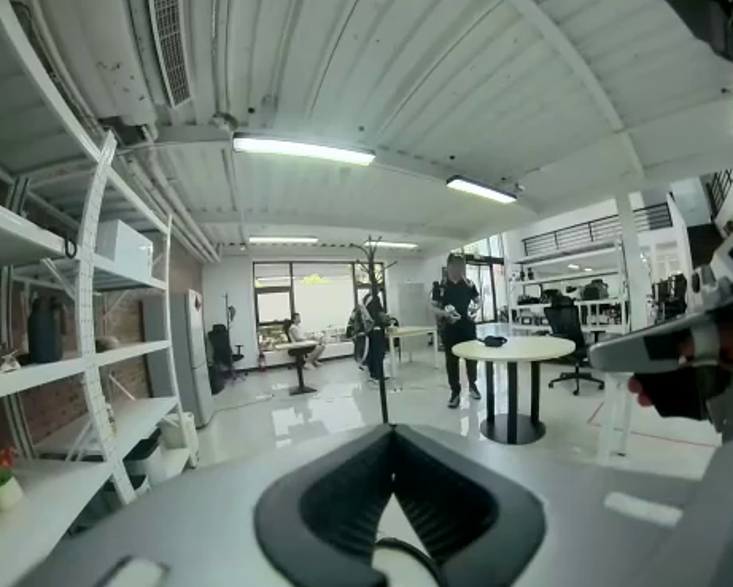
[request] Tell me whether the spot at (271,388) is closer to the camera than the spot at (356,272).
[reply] Yes.
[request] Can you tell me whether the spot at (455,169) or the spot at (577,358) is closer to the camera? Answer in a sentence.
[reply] The spot at (577,358) sits closer.
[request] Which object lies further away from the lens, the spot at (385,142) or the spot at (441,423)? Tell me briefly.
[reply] The spot at (385,142), by depth.
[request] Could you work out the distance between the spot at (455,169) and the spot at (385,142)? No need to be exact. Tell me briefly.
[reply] Close to 1.0 m.
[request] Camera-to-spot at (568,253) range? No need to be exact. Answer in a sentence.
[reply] The spot at (568,253) sits about 3.2 m away.
